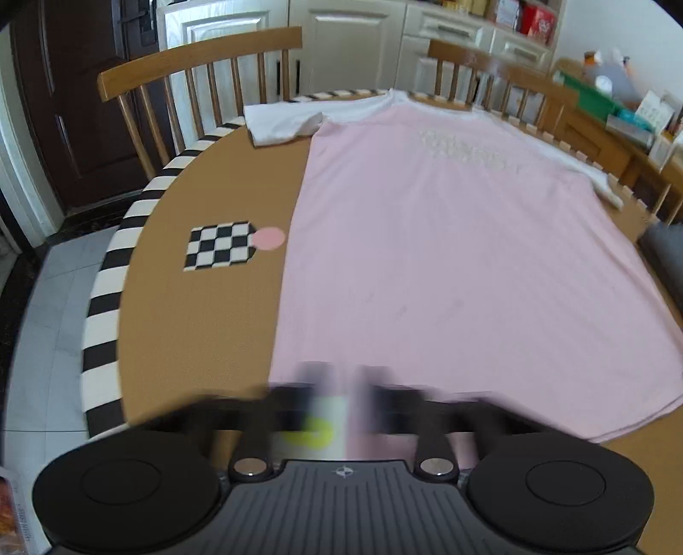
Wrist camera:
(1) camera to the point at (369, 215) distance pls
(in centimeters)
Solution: The camera is 28.4 centimeters from the point at (369, 215).
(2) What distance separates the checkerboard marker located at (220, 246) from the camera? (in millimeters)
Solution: That's 248 millimeters.
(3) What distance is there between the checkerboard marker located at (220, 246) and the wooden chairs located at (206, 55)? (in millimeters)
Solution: Just about 554 millimeters.
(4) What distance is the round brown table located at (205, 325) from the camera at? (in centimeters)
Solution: The round brown table located at (205, 325) sits about 20.1 centimeters away.
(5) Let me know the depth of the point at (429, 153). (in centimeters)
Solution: 38.0 centimeters.
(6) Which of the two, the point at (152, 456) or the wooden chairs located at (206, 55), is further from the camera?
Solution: The wooden chairs located at (206, 55) is further away.
